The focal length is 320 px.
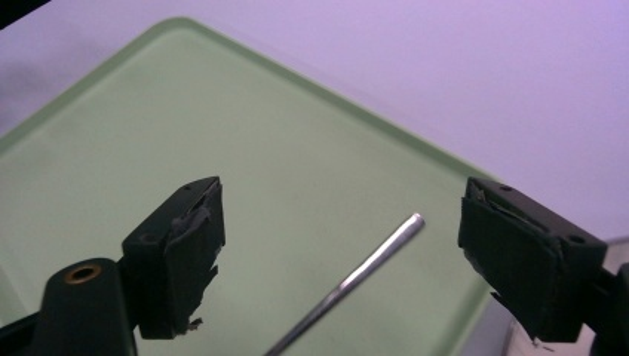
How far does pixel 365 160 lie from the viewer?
237 mm

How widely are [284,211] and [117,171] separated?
5.87 inches

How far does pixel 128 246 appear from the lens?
64mm

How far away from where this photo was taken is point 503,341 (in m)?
0.176

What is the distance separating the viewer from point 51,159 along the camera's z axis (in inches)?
11.12

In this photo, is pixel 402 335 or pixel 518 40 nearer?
pixel 402 335

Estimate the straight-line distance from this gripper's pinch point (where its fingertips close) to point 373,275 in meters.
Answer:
0.106

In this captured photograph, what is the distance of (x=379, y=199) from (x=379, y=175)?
1.8 centimetres

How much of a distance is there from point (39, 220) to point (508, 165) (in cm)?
35.6

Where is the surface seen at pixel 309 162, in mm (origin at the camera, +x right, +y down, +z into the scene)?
(-3, -11, 244)

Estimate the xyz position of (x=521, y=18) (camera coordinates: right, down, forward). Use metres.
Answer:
(0.184, -0.141, 0.284)

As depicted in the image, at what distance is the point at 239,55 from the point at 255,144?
10.5 cm

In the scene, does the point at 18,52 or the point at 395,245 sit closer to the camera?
the point at 395,245

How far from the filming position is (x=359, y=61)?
28.7 centimetres

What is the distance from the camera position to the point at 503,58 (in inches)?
10.48

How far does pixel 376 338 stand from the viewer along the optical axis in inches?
7.22

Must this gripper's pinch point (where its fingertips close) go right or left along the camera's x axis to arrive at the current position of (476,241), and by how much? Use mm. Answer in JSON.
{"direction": "right", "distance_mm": 35}

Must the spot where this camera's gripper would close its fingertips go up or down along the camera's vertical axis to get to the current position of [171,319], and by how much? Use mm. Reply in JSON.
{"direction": "down", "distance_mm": 24}

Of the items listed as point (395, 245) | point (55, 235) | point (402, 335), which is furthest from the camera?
point (55, 235)

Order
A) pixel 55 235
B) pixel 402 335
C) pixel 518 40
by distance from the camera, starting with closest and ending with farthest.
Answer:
pixel 402 335, pixel 55 235, pixel 518 40

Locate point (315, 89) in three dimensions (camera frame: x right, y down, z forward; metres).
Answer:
(0.001, -0.073, 0.269)

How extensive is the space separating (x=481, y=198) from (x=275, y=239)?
15.5 cm

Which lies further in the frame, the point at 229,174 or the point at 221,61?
the point at 221,61

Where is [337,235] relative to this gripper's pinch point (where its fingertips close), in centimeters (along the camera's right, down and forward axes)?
(0.7, 3.2, 10.2)

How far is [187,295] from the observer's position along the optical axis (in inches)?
2.86

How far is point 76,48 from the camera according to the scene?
35.8 cm

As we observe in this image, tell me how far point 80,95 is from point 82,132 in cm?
4.8
